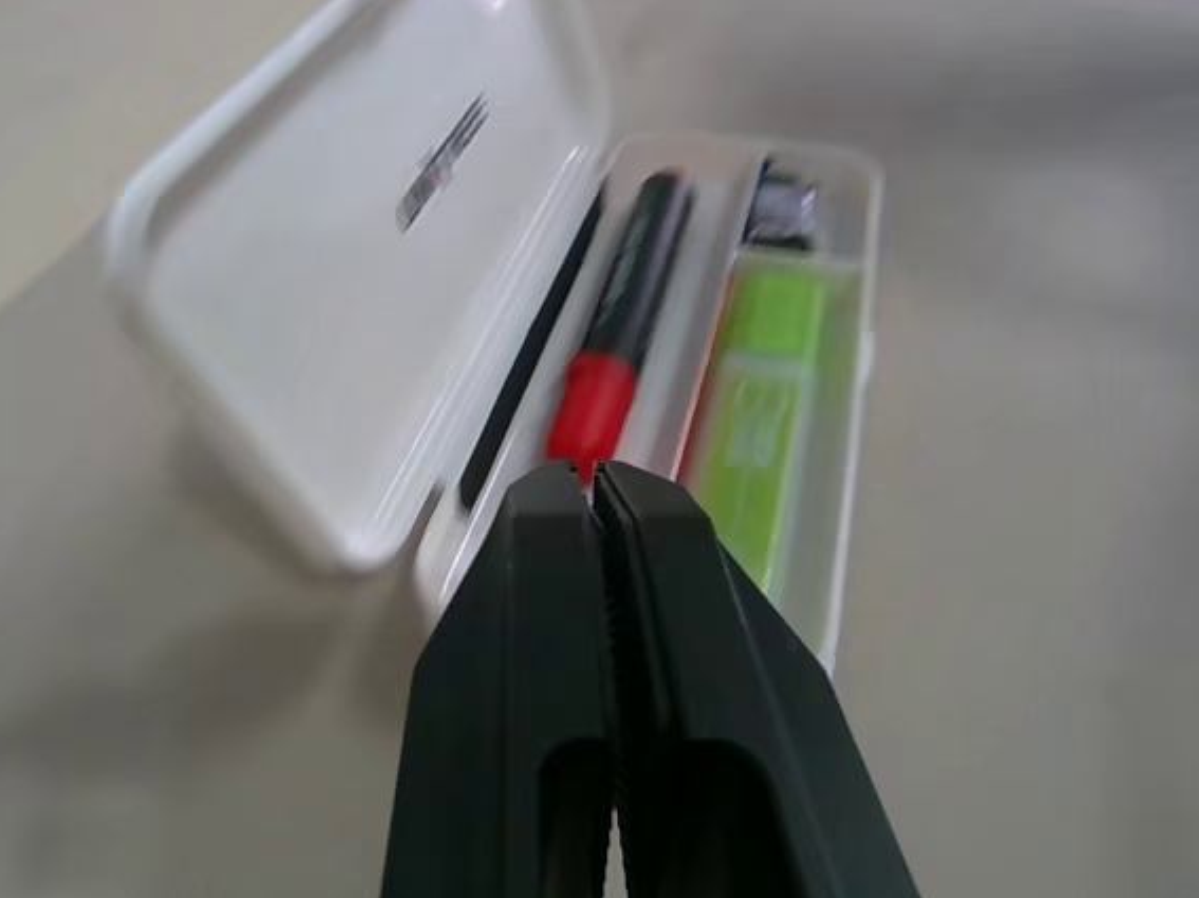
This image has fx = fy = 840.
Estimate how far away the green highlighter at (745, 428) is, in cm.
20.2
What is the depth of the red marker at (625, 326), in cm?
22.8
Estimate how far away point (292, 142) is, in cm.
15.8
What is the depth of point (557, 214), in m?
0.252
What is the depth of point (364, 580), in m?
0.188
